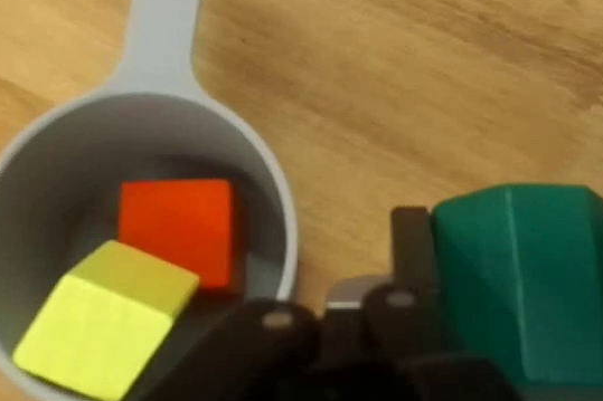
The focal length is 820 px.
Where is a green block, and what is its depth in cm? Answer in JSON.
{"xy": [535, 303], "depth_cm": 14.3}
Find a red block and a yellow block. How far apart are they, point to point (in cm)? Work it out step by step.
Red block: at (177, 213), depth ≈ 24.0 cm
Yellow block: at (97, 331), depth ≈ 19.3 cm
Difference in the image plane ≈ 2.6 cm
Depth difference = 24.0 − 19.3 = 4.7 cm
Distance = √(difference in the image plane² + depth difference²) = √(2.6² + 4.7²) = 5.4 cm
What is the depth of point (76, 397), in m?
0.20
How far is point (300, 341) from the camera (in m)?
0.11
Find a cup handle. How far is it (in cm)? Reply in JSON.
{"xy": [152, 68], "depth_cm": 22.1}
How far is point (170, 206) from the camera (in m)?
0.24
